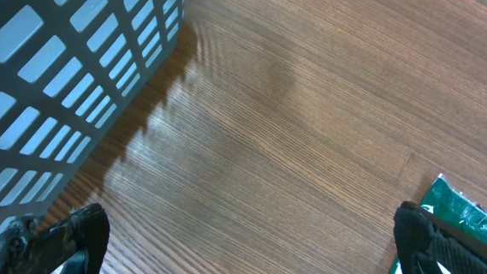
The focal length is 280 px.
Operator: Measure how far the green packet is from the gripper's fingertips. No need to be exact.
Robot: About 0.32 metres
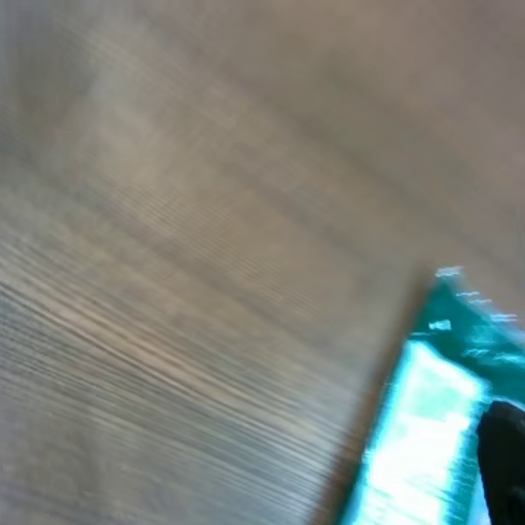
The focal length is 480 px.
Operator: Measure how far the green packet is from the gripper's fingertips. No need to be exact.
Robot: About 0.23 metres
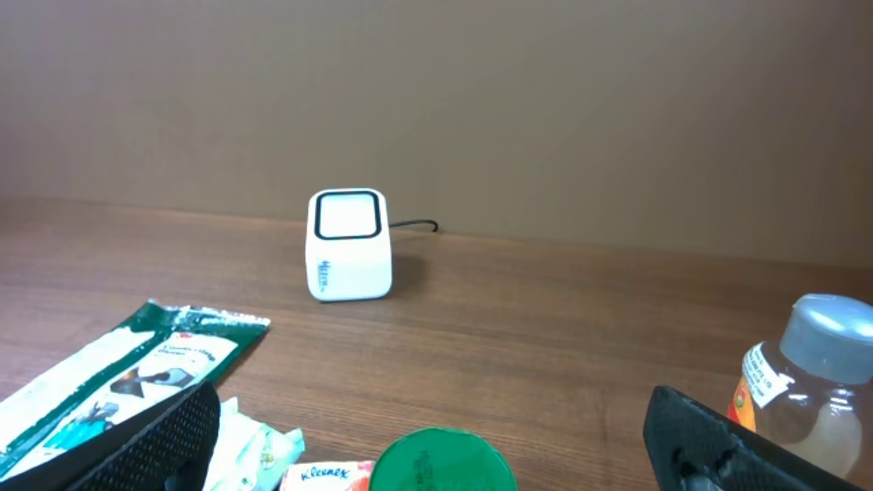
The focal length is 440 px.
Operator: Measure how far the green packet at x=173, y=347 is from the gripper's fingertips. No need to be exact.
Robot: About 0.37 metres
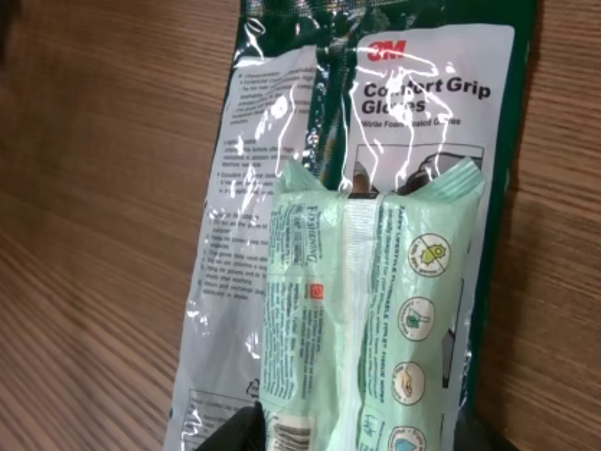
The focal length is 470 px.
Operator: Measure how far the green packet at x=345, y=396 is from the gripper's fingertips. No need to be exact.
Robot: About 0.07 metres
